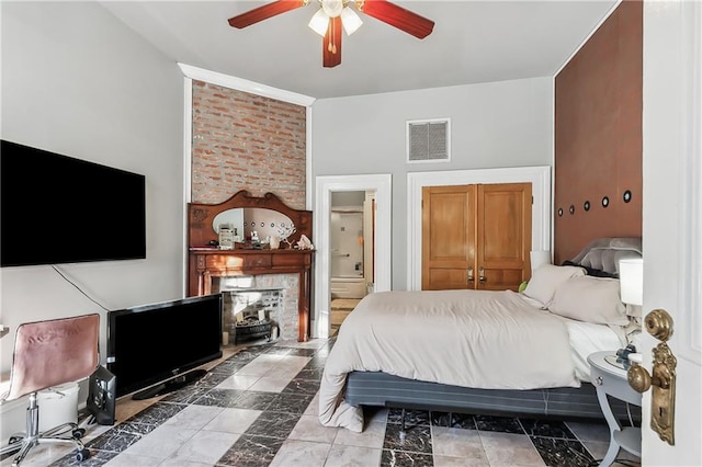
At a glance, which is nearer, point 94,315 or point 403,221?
point 94,315

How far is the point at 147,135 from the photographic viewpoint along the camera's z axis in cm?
332

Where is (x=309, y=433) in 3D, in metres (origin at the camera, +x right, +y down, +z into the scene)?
(-0.28, 1.36, 2.30)

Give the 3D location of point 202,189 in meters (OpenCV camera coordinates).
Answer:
(-1.74, -0.52, 3.96)

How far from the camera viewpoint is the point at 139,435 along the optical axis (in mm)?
2270

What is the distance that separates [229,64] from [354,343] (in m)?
3.31

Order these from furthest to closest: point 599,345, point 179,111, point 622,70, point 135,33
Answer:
point 179,111 → point 135,33 → point 622,70 → point 599,345

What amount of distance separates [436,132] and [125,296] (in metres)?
3.86

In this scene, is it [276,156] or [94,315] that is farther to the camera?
[276,156]

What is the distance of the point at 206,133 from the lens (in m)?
3.98

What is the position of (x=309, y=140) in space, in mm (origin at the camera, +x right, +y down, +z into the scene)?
(-561, -1264, 4613)

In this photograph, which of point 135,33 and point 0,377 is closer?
point 0,377

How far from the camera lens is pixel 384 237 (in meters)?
4.45

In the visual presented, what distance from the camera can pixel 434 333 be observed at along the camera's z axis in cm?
217

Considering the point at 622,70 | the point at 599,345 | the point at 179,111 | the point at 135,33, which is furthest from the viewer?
the point at 179,111

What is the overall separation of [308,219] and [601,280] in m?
3.24

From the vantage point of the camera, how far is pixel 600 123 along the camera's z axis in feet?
9.84

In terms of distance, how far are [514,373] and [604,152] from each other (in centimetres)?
214

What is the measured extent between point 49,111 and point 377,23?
2654 mm

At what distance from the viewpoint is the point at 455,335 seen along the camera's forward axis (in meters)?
2.15

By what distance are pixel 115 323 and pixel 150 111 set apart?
2.08m

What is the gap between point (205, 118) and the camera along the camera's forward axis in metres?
3.97

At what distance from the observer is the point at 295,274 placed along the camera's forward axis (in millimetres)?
4375
